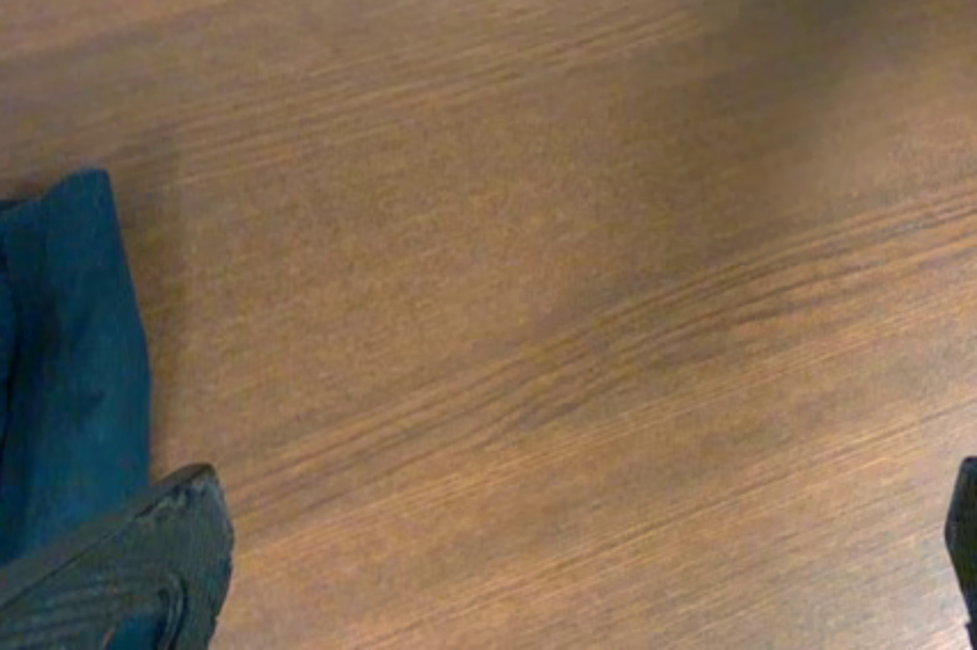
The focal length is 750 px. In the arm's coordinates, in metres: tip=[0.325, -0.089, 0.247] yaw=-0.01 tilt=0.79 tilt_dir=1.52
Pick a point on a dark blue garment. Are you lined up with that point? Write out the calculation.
Dark blue garment: pixel (5, 367)
Where the gripper would land if lowered straight down: (564, 499)
Error right in the picture: about -0.232 m
Error up in the picture: about 0.048 m
Picture right, in the arm's axes = (cos(yaw), sin(yaw)) = (cos(-0.01), sin(-0.01)) = (1.000, -0.010)
Picture up, in the arm's axes = (-sin(yaw), cos(yaw)) = (0.010, 1.000)
Move = error right * picture right + error up * picture up = -0.232 * (1.000, -0.010) + 0.048 * (0.010, 1.000) = (-0.232, 0.050) m
New position = tip + move = (0.325, -0.089) + (-0.232, 0.050) = (0.093, -0.039) m
Length of the move = sqrt((-0.232)^2 + 0.050^2) = 0.237 m
Lined up (within 0.02 m)? 0.237 >= 0.02, so no
